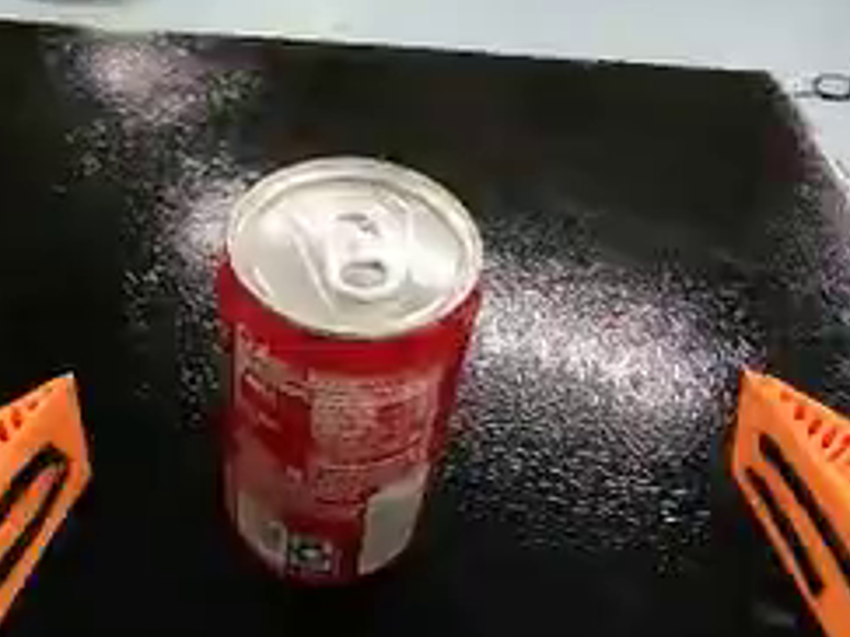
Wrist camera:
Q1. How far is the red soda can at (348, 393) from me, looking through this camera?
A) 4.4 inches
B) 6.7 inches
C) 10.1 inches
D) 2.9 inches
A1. B

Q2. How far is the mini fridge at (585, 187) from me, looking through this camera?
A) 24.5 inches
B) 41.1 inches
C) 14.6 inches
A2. C

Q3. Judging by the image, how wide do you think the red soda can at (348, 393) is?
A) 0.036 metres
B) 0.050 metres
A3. B

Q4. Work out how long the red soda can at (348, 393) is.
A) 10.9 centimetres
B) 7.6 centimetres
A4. A

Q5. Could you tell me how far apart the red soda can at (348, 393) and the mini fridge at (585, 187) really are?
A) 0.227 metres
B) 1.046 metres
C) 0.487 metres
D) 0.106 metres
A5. A

